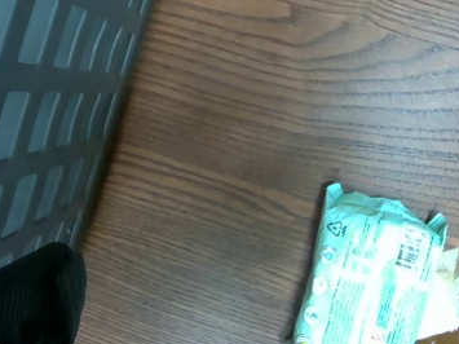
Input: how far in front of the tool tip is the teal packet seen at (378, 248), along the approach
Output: approx. 0.13 m
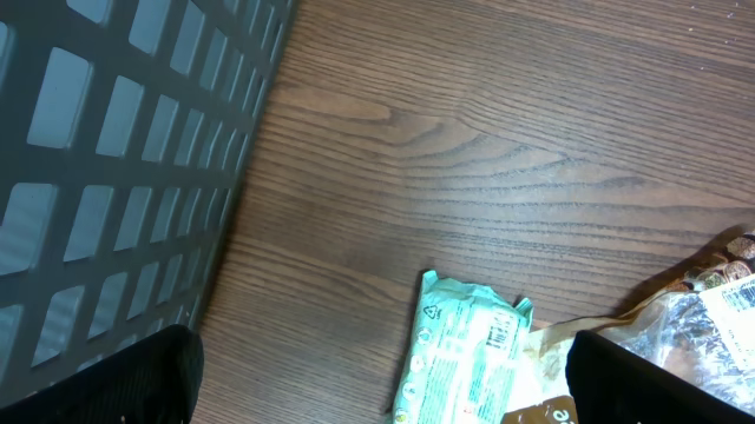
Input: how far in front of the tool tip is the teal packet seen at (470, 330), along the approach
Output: approx. 0.13 m
